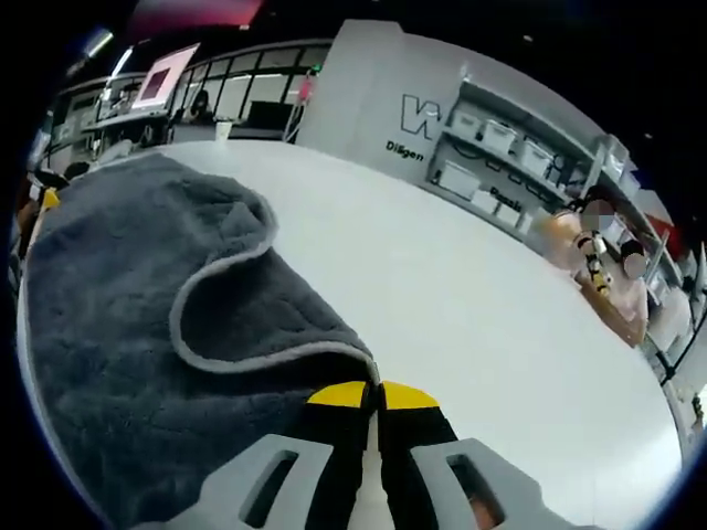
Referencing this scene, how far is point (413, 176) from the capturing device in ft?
8.30

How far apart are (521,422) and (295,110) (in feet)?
10.31

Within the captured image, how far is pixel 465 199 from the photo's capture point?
81.25 inches

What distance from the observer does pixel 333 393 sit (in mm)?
91

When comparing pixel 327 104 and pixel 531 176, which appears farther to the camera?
pixel 327 104

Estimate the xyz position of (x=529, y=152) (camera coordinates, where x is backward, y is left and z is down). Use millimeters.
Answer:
(-1472, -1429, -1067)

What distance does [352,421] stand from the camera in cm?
7.3

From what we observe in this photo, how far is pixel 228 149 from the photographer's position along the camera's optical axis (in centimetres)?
57.3

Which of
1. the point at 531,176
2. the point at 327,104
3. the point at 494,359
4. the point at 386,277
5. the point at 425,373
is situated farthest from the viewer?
the point at 327,104

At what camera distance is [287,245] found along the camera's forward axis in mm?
217

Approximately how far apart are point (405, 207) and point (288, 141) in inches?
106.17

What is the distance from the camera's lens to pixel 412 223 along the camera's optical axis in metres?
0.42

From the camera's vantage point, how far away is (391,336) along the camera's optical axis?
16.2 centimetres

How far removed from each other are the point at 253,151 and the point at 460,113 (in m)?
1.98

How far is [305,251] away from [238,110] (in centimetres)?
497.8

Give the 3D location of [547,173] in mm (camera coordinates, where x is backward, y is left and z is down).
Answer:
(-1896, -2070, -1154)

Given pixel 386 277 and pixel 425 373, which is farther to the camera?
pixel 386 277
